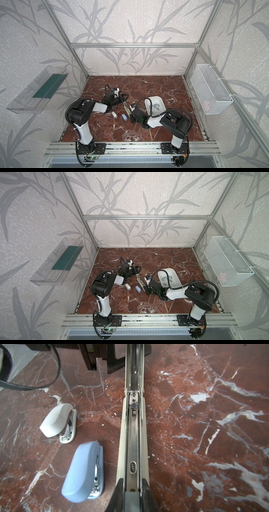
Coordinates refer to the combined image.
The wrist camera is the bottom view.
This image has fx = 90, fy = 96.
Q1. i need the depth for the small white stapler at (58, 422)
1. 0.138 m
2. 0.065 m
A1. 1

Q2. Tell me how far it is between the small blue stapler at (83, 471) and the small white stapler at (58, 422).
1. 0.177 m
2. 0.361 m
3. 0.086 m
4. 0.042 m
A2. 3

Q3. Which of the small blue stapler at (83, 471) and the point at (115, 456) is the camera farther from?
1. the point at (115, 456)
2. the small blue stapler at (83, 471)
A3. 1

